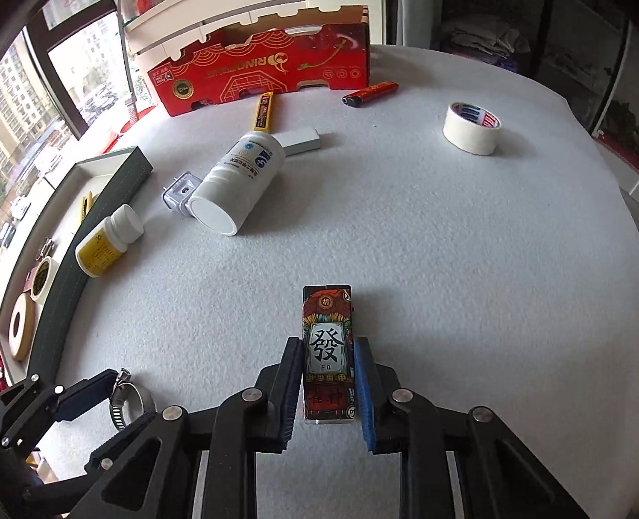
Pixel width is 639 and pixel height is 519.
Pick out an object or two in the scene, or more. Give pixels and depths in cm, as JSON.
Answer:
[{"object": "printed lighter", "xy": [329, 353], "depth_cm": 11.2}]

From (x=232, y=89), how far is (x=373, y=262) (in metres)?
0.293

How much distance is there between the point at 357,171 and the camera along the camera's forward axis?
7.43 inches

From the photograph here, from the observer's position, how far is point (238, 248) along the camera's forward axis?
0.545 feet

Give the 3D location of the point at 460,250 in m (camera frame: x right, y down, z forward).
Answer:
(0.087, -0.007, 0.146)

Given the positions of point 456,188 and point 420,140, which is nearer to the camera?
point 456,188

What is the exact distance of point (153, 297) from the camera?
0.157 meters

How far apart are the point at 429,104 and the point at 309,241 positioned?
21.7cm

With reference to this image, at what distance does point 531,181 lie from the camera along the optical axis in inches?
6.70

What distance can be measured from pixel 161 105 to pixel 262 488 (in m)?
0.547

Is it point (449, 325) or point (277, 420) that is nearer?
point (277, 420)

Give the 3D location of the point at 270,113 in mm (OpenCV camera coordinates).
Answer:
(-52, -153, 241)

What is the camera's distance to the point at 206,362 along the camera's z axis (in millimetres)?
131

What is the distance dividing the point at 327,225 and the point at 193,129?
23.5 centimetres

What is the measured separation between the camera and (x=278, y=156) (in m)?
0.174

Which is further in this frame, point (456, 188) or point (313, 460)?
point (456, 188)

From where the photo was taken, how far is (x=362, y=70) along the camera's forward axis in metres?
0.240

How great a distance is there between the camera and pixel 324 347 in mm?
113
